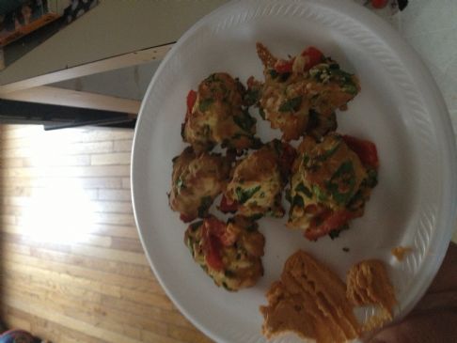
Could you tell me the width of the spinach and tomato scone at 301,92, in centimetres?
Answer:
My estimate is 7.2 cm.
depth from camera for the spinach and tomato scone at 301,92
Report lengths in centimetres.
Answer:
It's 35.3 cm away.
